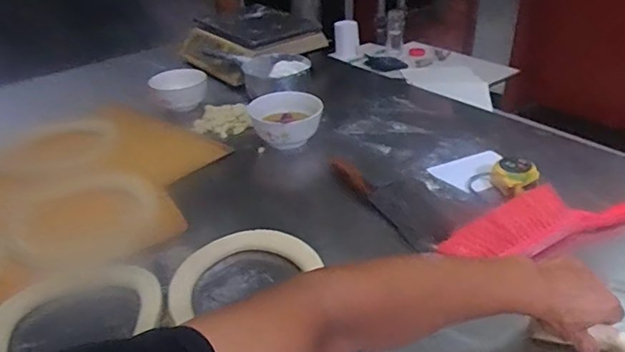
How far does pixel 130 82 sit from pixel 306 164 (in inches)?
22.79

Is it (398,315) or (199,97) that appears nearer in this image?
(398,315)

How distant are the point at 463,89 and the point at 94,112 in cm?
134.1

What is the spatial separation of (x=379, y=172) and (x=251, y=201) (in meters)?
0.275

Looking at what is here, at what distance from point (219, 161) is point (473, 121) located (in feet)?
1.943

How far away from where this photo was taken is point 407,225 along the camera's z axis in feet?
2.822

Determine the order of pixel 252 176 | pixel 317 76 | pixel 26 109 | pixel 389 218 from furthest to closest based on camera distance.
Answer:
pixel 317 76 → pixel 26 109 → pixel 252 176 → pixel 389 218

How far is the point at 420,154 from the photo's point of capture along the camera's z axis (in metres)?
1.023

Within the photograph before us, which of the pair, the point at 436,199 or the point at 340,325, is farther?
the point at 436,199

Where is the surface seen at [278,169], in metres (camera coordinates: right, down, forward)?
(-0.070, -0.014, 1.038)

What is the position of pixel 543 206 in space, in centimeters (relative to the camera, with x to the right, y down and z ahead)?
(34.8, 4.6, 75.5)

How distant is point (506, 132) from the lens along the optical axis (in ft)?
3.582

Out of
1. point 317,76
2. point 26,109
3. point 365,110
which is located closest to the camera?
point 365,110

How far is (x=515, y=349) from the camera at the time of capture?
0.620 m

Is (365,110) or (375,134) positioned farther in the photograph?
(365,110)

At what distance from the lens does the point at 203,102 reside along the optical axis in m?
1.258

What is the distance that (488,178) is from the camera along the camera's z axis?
0.919 meters

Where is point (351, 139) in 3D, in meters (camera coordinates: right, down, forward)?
(0.083, -0.077, 1.065)

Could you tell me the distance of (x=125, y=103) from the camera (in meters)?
1.262

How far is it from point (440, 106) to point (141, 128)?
2.415 feet

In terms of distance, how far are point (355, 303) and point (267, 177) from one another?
25.48 inches

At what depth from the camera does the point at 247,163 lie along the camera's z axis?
105.4cm

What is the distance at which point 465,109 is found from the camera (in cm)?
125.2
